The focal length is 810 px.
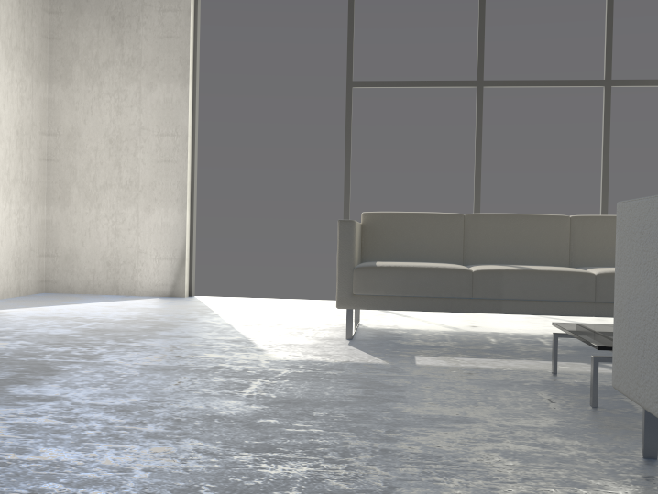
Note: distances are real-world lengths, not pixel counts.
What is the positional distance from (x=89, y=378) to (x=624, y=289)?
174 cm

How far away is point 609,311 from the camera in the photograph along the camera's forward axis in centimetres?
390

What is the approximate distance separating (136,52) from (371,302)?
3595 mm

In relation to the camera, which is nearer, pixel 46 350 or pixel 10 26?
pixel 46 350

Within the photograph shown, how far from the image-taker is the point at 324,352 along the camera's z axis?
3.54 metres

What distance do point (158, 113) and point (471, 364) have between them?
13.3 ft

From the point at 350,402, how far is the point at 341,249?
1.62 m

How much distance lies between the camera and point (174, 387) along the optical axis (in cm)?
261

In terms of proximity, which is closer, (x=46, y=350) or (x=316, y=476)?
(x=316, y=476)

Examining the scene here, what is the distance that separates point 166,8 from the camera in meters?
6.50

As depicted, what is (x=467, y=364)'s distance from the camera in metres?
3.31

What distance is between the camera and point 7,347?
340 centimetres

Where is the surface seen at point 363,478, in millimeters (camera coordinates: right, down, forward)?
(70, 476, 1672)

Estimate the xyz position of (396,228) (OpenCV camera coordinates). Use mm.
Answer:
(375, -102, 4574)

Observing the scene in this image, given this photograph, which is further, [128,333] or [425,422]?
[128,333]

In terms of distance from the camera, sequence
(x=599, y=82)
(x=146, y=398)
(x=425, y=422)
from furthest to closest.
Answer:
(x=599, y=82), (x=146, y=398), (x=425, y=422)

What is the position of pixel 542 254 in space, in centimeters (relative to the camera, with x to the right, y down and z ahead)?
(117, 4, 451)

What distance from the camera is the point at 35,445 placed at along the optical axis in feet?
6.03

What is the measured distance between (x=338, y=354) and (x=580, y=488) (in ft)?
6.19

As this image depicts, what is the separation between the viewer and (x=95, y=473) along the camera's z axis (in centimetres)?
164

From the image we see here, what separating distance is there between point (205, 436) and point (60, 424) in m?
0.39

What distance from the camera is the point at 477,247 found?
454 cm

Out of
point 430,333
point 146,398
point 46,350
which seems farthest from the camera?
point 430,333
